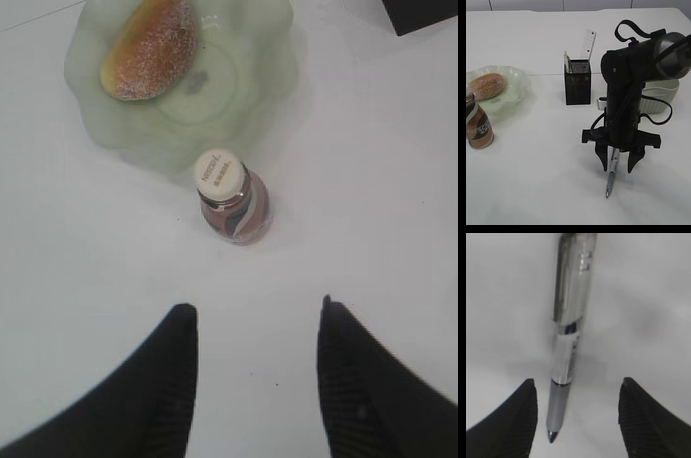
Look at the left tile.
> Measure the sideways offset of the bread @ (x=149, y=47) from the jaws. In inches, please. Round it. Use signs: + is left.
+4
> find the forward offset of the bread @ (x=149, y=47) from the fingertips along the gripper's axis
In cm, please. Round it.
35
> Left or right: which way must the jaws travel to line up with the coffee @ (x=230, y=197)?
left
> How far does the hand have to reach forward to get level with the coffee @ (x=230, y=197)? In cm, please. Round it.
18
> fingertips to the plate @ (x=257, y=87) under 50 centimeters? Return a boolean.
true
